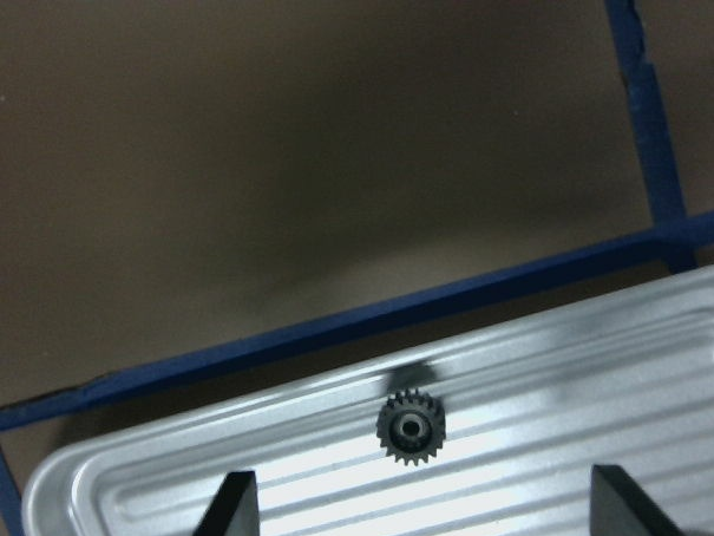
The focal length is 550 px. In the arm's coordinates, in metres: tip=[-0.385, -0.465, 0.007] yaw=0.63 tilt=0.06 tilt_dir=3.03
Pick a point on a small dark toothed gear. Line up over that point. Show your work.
Small dark toothed gear: at (411, 426)
Where the gripper would land: (420, 472)
Gap right in the image: about -0.002 m
Gap up in the image: about 0.013 m
Image right, in the arm's axes = (cos(yaw), sin(yaw)) = (cos(0.63), sin(0.63)) = (0.808, 0.589)
Image up, in the arm's axes = (-sin(yaw), cos(yaw)) = (-0.589, 0.808)
Move = gap right * image right + gap up * image up = -0.002 * (0.808, 0.589) + 0.013 * (-0.589, 0.808) = (-0.009, 0.009) m
Goal = tip + move = (-0.385, -0.465) + (-0.009, 0.009) = (-0.394, -0.456) m
Distance to move = sqrt((-0.009)^2 + 0.009^2) = 0.013 m
Lined up to begin with (within 0.02 m)? 0.013 < 0.02, so yes
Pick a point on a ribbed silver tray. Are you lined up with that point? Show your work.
Ribbed silver tray: at (626, 379)
Where the gripper would land: (420, 472)
Gap right in the image: about 0.066 m
Gap up in the image: about 0.024 m
Image right, in the arm's axes = (cos(yaw), sin(yaw)) = (cos(0.63), sin(0.63)) = (0.808, 0.589)
Image up, in the arm's axes = (-sin(yaw), cos(yaw)) = (-0.589, 0.808)
Move = gap right * image right + gap up * image up = 0.066 * (0.808, 0.589) + 0.024 * (-0.589, 0.808) = (0.039, 0.058) m
Goal = tip + move = (-0.385, -0.465) + (0.039, 0.058) = (-0.346, -0.407) m
Distance to move = sqrt(0.039^2 + 0.058^2) = 0.070 m
Lined up (within 0.02 m)? 0.070 >= 0.02, so no
